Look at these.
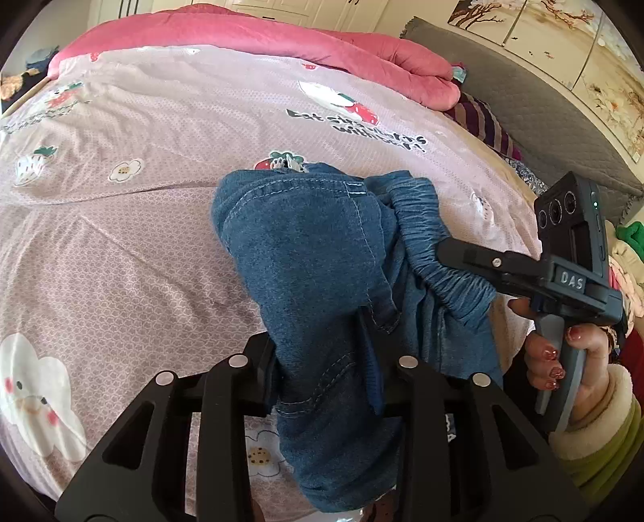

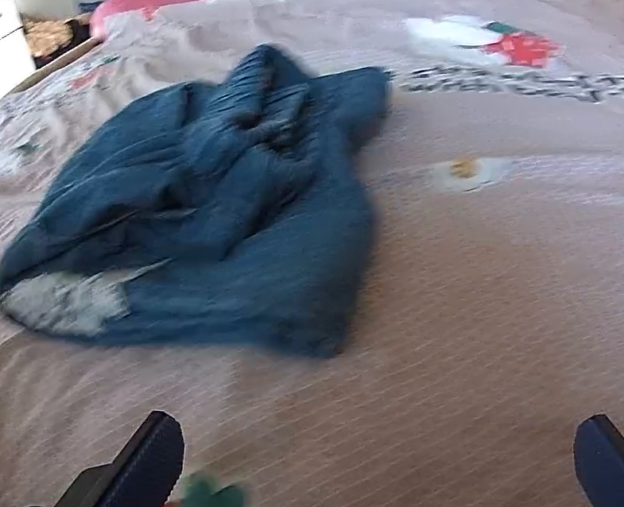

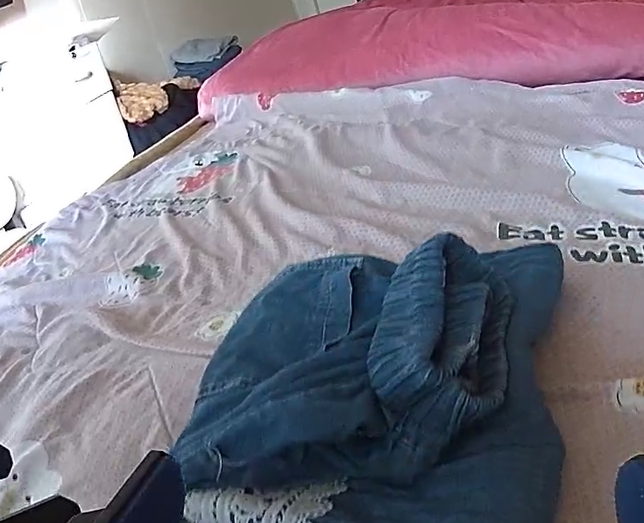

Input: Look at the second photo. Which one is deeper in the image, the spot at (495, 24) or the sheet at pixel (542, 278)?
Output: That would be the spot at (495, 24).
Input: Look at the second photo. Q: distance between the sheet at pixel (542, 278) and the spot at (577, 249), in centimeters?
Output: I get 2.3 centimetres.
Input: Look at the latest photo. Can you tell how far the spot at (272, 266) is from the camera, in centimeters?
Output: It's roughly 46.0 centimetres from the lens.
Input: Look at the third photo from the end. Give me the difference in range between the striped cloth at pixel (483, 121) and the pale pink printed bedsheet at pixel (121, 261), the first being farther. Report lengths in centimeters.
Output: Looks like 73.1 centimetres.
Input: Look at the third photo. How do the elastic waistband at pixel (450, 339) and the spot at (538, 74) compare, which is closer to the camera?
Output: Pretty sure it's the elastic waistband at pixel (450, 339).
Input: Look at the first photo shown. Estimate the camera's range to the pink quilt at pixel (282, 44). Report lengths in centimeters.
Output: 47.4 centimetres from the camera.
